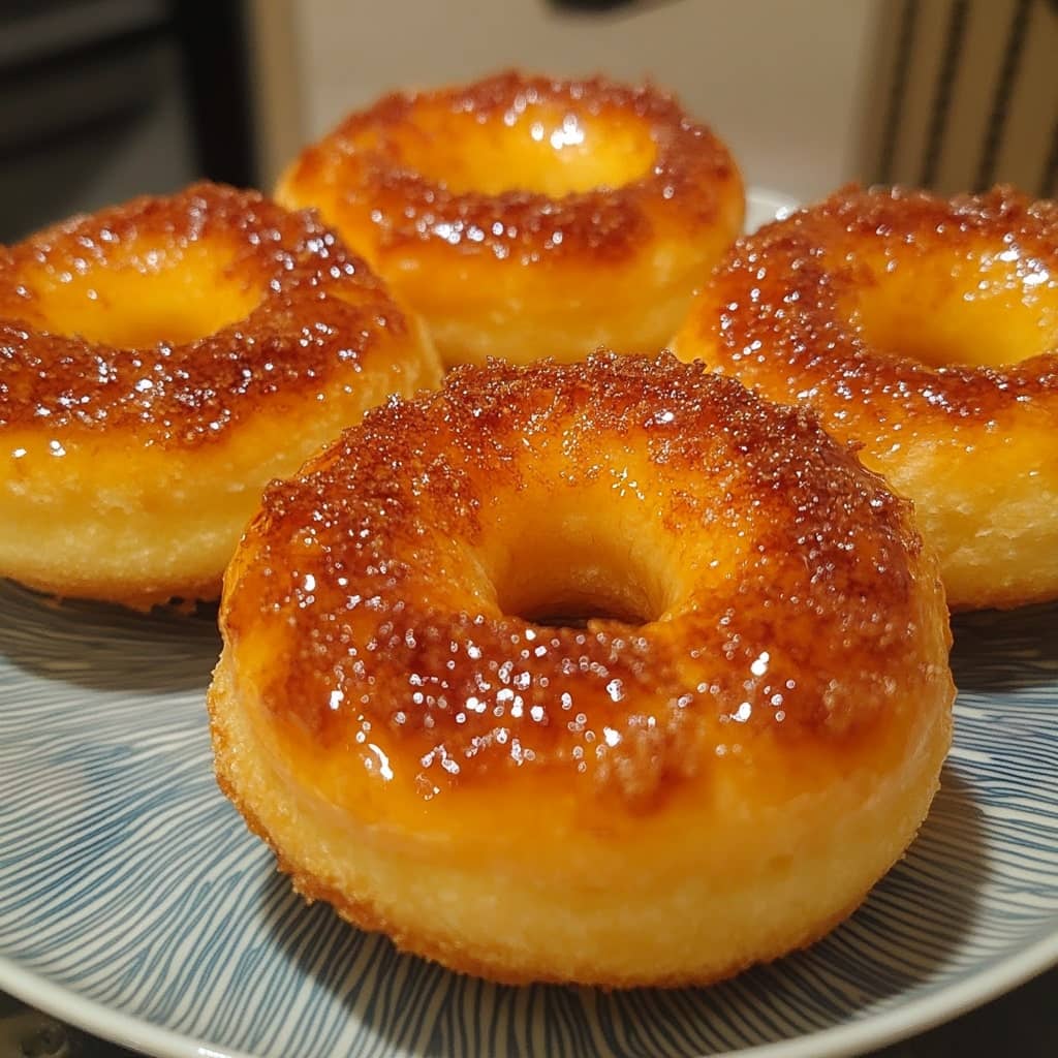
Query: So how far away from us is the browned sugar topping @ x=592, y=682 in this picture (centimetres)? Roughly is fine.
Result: about 19 centimetres
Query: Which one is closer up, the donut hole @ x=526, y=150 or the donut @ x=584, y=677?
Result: the donut
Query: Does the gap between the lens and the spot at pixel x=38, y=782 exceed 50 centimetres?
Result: no
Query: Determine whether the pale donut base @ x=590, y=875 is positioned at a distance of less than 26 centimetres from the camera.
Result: yes
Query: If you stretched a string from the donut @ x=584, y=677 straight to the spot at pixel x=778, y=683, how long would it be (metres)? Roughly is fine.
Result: about 0.02 metres
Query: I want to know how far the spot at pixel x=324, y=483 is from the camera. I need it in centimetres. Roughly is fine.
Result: about 22 centimetres
